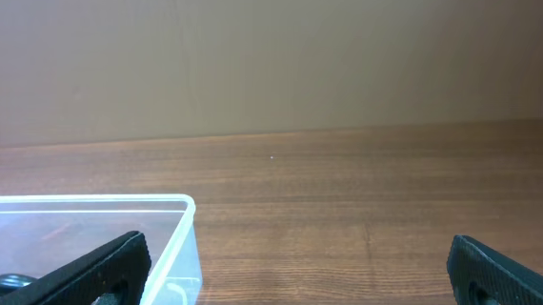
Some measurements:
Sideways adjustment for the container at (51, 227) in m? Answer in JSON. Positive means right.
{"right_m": -0.251}
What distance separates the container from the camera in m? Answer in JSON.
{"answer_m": 0.311}
